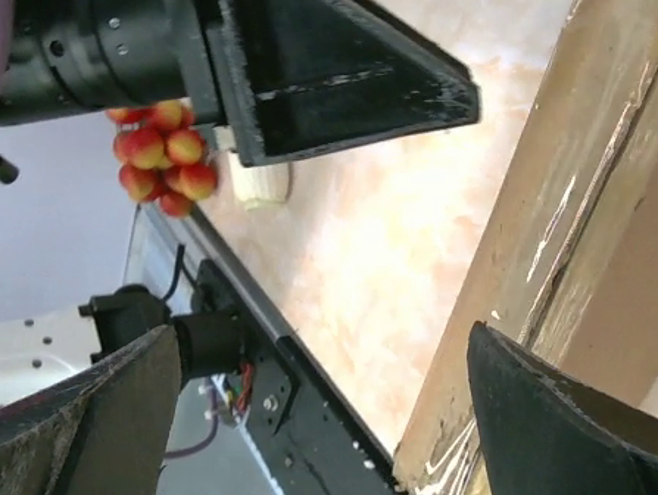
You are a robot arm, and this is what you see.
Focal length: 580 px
Relative to the camera, the spot at pixel (346, 246) sits at a depth of forty-five centimetres.
The estimated depth of the spot at pixel (277, 386) from the camera is fifty-one centimetres.
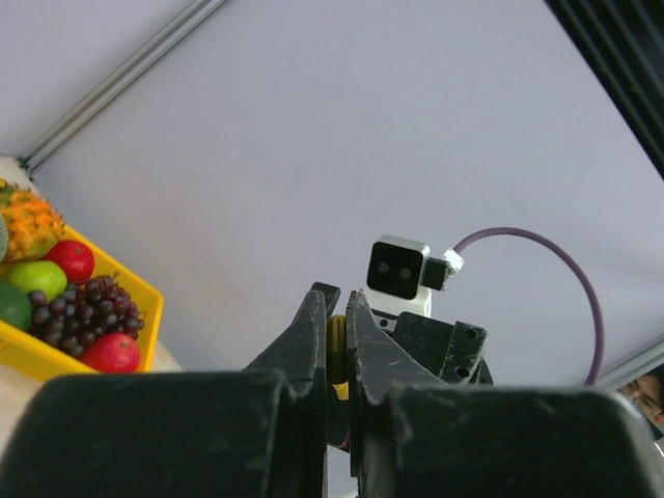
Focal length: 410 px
Relative to the camera, the spot at pixel (452, 93) sits at a depth of seventy-four centimetres.
The estimated depth of the spot at pixel (611, 355) from the camera is eighty-one centimetres.
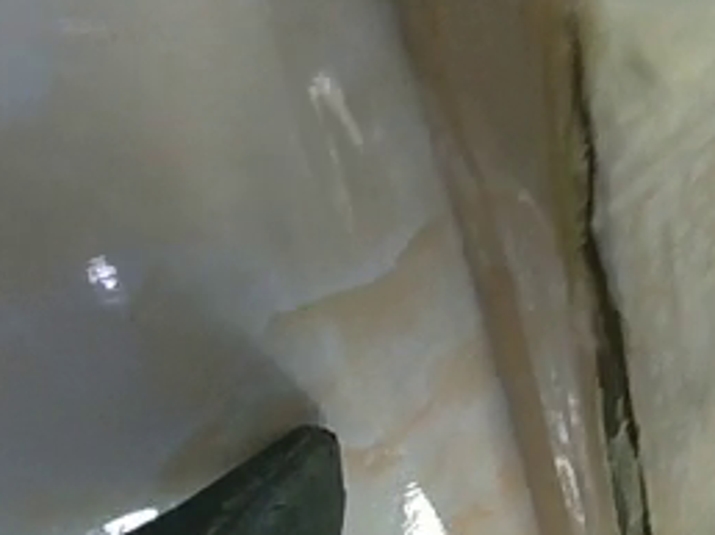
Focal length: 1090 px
Relative to the camera, the spot at pixel (331, 20) sits at a depth of twelve centimetres.
The estimated depth of the spot at pixel (159, 367) from the camera is thirteen centimetres.
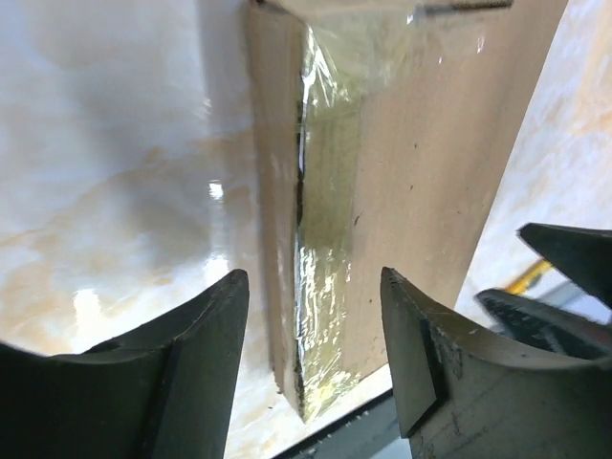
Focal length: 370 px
Relative to the camera, the spot at pixel (523, 252) sits at a depth of thirty-nine centimetres.
The estimated depth of the spot at pixel (533, 337) from the camera is twenty centimetres.
